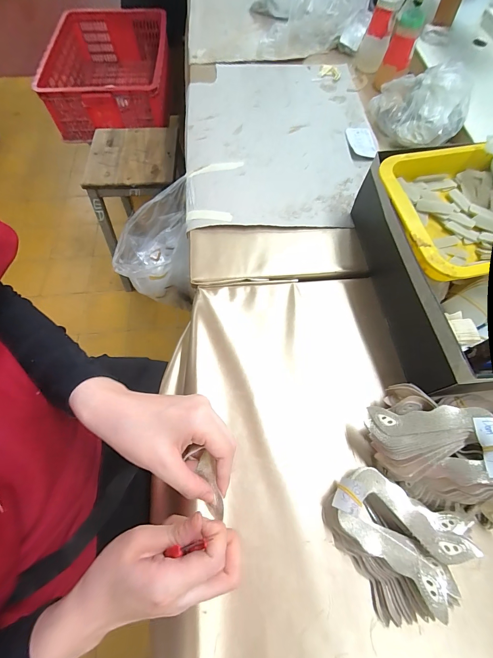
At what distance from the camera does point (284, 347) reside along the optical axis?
16.85 inches

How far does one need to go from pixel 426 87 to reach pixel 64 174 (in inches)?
67.82

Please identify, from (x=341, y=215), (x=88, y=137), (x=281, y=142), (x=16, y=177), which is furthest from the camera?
(x=16, y=177)

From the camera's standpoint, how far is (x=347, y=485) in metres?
0.325

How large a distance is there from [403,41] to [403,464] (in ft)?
2.469

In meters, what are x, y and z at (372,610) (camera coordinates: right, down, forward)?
(0.127, 0.282, 0.298)

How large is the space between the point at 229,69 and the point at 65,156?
4.341 feet

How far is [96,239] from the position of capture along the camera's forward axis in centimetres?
132.5

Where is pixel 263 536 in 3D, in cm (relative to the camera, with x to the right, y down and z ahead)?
(1.9, 22.5, 32.4)

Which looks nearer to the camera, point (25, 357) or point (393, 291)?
point (25, 357)

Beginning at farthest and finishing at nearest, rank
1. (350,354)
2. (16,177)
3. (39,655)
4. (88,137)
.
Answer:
(16,177) → (88,137) → (350,354) → (39,655)

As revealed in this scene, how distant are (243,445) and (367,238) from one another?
36.9cm

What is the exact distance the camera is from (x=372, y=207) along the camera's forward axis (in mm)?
448

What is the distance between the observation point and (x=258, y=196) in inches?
20.23

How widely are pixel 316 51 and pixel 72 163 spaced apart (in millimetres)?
1418

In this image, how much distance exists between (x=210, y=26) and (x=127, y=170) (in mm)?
434

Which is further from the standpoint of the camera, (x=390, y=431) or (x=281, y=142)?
(x=281, y=142)

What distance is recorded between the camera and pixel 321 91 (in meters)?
0.645

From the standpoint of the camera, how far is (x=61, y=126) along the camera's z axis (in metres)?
1.047

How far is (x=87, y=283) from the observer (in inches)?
50.36

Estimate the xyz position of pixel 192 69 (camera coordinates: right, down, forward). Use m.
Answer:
(-0.128, -0.624, 0.700)

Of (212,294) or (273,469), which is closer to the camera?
(273,469)

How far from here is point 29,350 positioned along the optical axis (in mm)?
298
